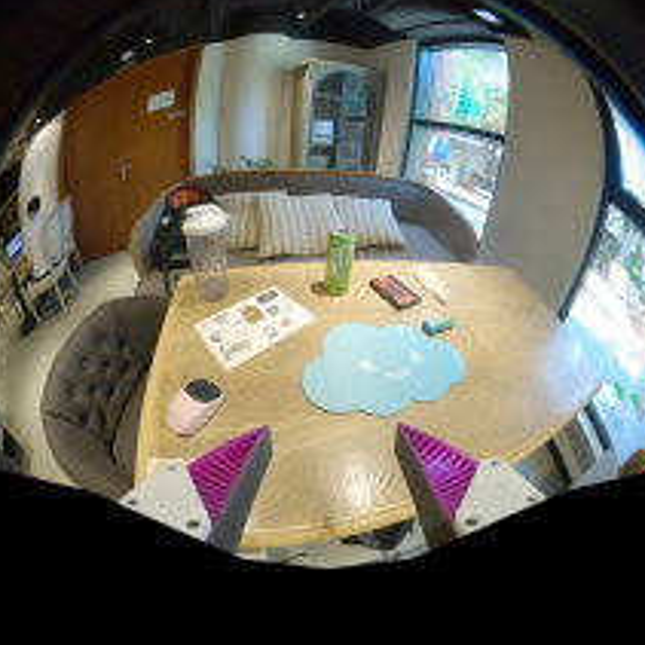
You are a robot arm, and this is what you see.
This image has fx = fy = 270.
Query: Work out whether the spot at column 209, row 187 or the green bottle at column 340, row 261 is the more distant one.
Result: The spot at column 209, row 187 is deeper.
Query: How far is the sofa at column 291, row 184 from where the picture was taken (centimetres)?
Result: Its depth is about 146.5 centimetres.
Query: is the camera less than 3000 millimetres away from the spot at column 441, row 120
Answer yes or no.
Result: yes
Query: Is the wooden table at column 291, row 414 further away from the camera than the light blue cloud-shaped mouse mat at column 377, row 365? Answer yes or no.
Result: no
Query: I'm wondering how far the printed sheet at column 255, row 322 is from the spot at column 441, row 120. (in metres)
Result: About 2.305 metres.
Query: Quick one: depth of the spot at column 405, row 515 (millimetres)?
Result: 270 millimetres from the camera.
